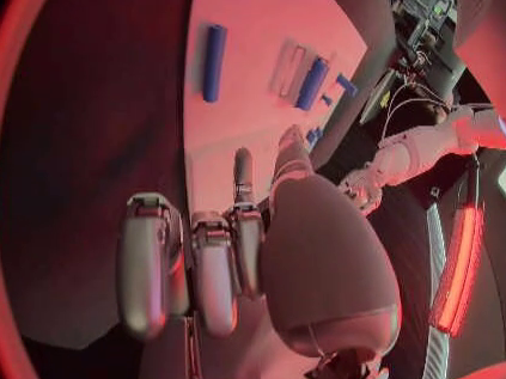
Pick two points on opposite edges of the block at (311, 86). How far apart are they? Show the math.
Real size ≈ 6.4 cm
Opposite edges: (301, 109), (323, 59)
Apparent size = √((323 - 301)² + (109 - 59)²) = 55 px
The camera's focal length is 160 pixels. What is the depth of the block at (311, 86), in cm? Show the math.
Depth = focal length · real size / apparent size = 160 · 6.4 / 55 = 18.6 cm
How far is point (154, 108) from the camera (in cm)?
10.1
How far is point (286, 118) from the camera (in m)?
0.254
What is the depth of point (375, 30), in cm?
25.6
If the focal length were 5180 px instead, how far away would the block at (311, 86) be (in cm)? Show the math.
Depth = focal length · real size / apparent size = 5180 · 6.4 / 55 = 602.8 cm
